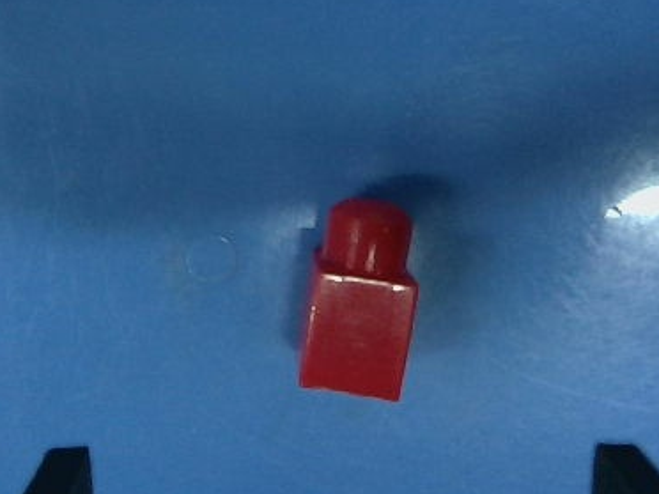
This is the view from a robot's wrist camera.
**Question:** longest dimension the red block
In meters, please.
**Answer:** Physically, the red block is about 0.058 metres in length.

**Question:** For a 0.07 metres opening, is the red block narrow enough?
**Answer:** yes

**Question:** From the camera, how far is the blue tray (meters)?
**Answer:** From the lens, the blue tray is about 0.265 metres away.

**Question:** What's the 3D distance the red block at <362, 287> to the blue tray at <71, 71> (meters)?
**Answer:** Measured in 3D, the distance from the red block at <362, 287> to the blue tray at <71, 71> is 0.115 metres.

